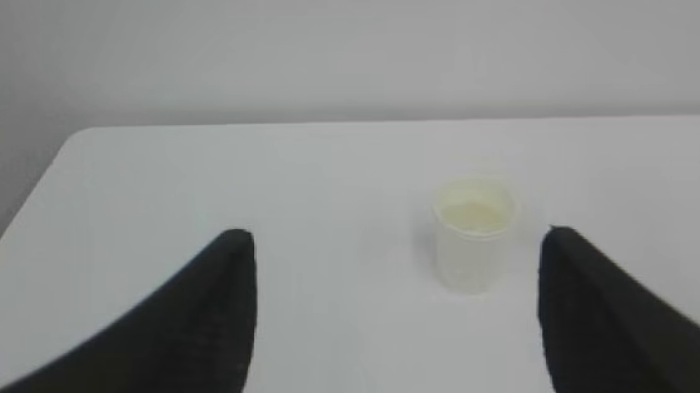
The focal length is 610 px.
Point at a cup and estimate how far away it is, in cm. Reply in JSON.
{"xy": [475, 208], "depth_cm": 53.8}
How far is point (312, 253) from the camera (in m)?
0.58
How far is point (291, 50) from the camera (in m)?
0.73
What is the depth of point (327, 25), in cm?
71.2
